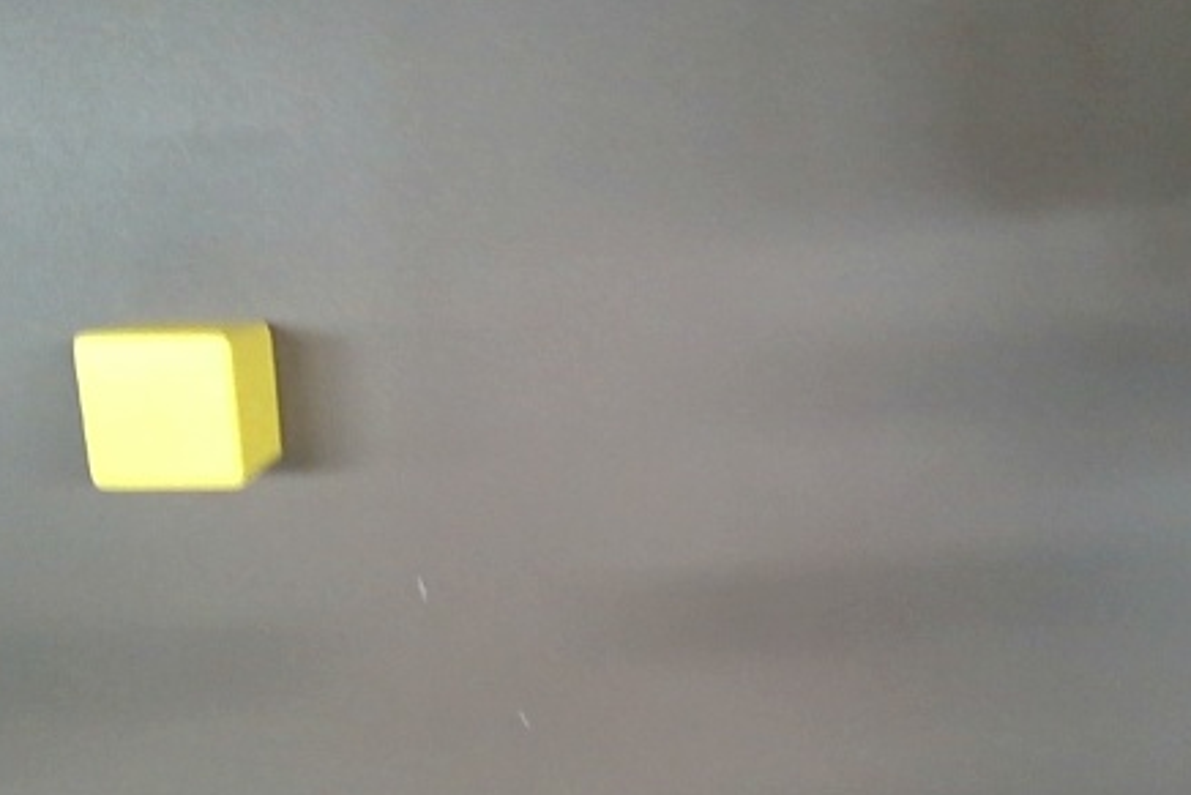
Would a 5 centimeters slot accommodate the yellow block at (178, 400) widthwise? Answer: No
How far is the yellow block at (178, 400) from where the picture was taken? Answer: 13.3 inches
